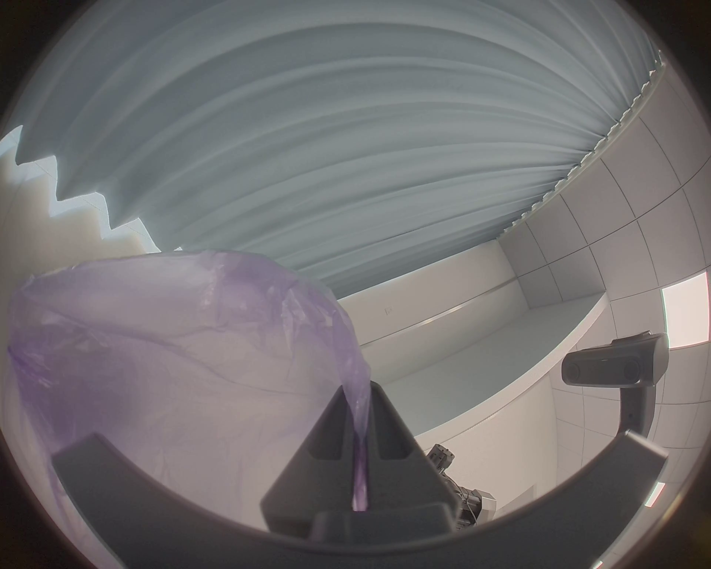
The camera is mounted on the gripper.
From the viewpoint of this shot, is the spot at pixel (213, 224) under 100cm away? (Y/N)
Y
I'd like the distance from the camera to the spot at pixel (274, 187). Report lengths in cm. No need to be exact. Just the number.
48
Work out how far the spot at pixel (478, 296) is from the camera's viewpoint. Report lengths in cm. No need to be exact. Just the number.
194
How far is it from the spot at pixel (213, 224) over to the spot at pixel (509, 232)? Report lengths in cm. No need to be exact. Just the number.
261
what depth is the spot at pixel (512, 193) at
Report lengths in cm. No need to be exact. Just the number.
101
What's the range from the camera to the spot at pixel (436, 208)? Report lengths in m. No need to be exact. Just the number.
0.97
